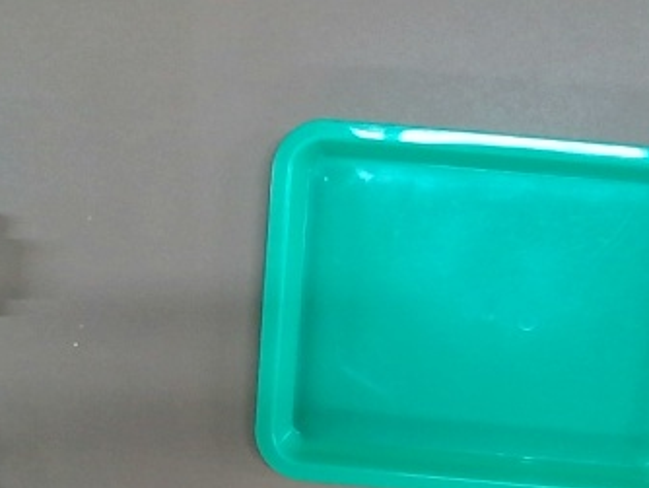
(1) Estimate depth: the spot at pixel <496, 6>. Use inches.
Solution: Maybe 21.4 inches.
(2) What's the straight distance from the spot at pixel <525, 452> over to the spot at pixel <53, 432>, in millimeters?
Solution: Just about 369 millimeters.
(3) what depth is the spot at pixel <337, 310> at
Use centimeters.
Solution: Around 56.5 centimeters.
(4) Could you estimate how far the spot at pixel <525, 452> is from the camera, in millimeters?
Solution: Somewhere near 559 millimeters.
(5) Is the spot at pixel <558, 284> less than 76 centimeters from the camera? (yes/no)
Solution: Yes.
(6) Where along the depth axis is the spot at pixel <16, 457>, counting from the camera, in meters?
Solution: About 0.593 meters from the camera.
